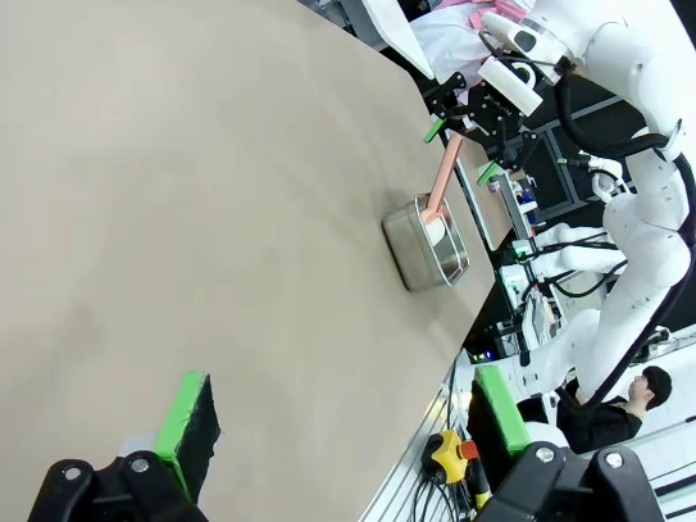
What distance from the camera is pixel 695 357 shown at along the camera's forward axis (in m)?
3.632

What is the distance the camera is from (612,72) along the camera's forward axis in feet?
1.621

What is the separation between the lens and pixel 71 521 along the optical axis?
0.074m

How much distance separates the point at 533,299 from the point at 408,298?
2.013 meters

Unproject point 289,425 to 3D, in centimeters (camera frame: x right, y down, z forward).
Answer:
(-4.2, 11.9, 32.1)

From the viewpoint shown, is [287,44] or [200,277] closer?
[200,277]

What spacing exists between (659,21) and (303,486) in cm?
503.2

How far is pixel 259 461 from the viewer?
0.283m

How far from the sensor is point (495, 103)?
54.9 centimetres

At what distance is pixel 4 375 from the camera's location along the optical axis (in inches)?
6.45

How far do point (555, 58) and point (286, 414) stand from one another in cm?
49.7

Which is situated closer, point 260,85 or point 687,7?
point 260,85

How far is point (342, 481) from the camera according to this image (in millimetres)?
348

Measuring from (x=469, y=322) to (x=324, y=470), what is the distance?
0.547 meters

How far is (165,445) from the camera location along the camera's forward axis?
4.02 inches

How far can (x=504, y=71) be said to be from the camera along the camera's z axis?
0.469 meters

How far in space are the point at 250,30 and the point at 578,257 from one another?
2.028 metres

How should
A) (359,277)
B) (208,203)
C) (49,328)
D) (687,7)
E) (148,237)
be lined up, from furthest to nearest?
(687,7) > (359,277) > (208,203) > (148,237) > (49,328)

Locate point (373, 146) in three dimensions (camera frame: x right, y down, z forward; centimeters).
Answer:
(3.9, -17.2, 68.9)

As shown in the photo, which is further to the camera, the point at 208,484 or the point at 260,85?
the point at 260,85

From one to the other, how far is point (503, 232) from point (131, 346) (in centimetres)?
242.0

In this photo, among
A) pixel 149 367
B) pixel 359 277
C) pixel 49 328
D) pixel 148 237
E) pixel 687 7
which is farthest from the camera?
pixel 687 7

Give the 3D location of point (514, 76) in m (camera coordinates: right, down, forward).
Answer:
(0.187, -0.205, 0.469)
